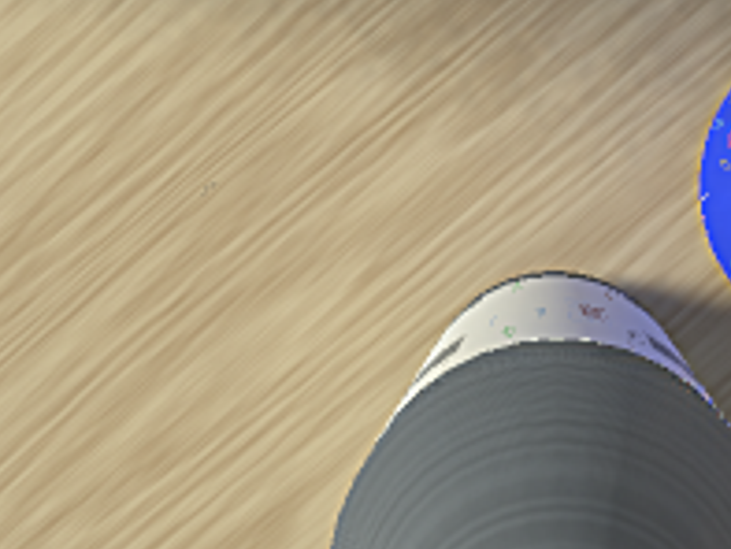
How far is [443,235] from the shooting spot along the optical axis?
288 millimetres

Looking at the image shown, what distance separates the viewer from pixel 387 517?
0.484 feet

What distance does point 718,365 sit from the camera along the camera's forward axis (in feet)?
0.92

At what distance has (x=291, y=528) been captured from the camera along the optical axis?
0.30 meters

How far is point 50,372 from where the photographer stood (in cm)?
30.5
